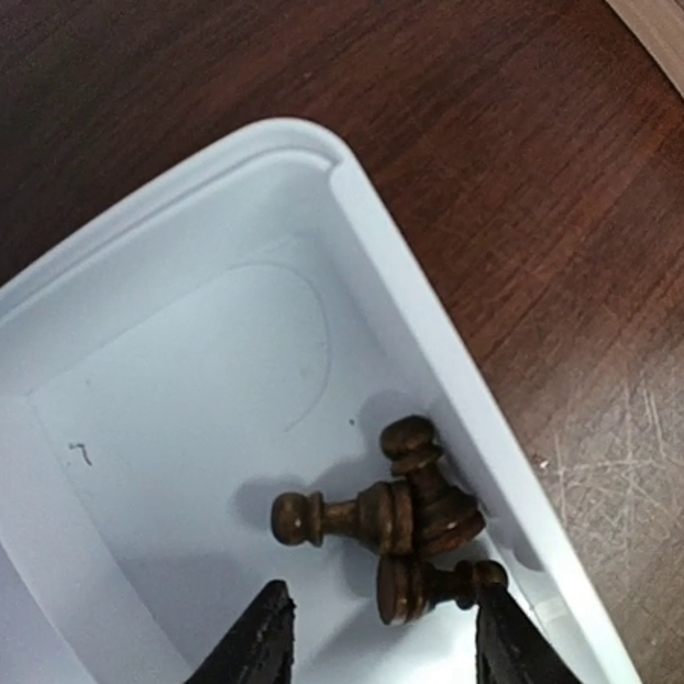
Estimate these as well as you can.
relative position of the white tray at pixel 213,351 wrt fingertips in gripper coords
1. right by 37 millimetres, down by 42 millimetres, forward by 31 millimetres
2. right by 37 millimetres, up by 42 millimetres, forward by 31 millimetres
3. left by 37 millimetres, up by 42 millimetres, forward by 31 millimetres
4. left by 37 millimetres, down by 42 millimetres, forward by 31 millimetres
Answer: 3.
